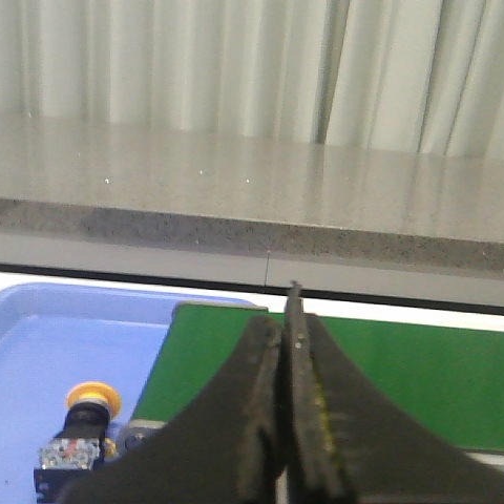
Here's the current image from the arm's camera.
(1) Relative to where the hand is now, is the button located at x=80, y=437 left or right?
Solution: The button located at x=80, y=437 is positioned to the gripper's left.
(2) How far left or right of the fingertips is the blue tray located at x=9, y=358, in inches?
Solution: The arm's lateral step to align the jaws with the blue tray located at x=9, y=358 is 9.1 in to the left.
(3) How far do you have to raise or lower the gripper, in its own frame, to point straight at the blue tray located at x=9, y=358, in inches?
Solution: In gripper coordinates, the vertical correction needed to align with the blue tray located at x=9, y=358 is 7.5 in down.
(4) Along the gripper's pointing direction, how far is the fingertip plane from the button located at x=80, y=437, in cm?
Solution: Ignoring sideways offset, the button located at x=80, y=437 is ahead of the fingertips along the tool axis by 17.4 cm.
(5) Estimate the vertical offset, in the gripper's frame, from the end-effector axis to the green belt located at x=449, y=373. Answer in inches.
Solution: The gripper's vertical error to the green belt located at x=449, y=373, expressed in its own frame, is 6.4 in down.
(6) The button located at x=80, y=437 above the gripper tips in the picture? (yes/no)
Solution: No.
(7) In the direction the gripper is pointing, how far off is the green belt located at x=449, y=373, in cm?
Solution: Measured along the approach axis, the fingertips are short of the green belt located at x=449, y=373 by 22.5 cm.
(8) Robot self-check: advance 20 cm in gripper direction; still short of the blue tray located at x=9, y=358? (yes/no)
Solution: Yes
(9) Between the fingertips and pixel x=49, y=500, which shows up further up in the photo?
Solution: The fingertips are further up in the photo.
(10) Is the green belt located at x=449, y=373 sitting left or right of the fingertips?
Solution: Relative to the gripper, the green belt located at x=449, y=373 is on the right.
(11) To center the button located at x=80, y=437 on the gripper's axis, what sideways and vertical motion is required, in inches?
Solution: To line the gripper up with the button located at x=80, y=437 in its own frame, it should move 5.0 in to the left and 6.7 in down.
